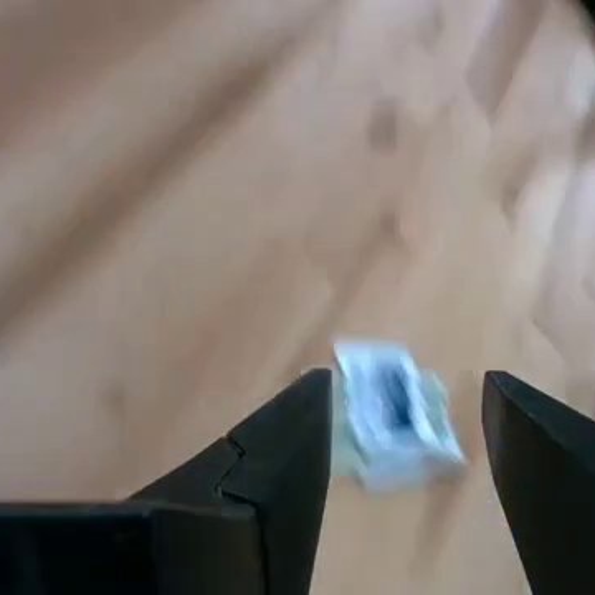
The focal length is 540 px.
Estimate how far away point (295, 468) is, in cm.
7.1
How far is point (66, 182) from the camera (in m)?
0.20
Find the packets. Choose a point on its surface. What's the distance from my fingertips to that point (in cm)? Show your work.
Where the fingertips would meet: pixel (406, 395), depth ~ 11.0 cm
Packets: pixel (394, 418), depth ~ 26.0 cm
Forward = object depth - fingertip depth = 26.0 - 11.0 = 15.0 cm
Right of the fingertips ~ 0.8 cm
Down from the fingertips ~ 3.8 cm
Total distance = sqrt(forward**2 + right**2 + down**2) = sqrt(15.0**2 + 0.8**2 + 3.8**2) = 15.5 cm
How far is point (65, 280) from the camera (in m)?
0.19
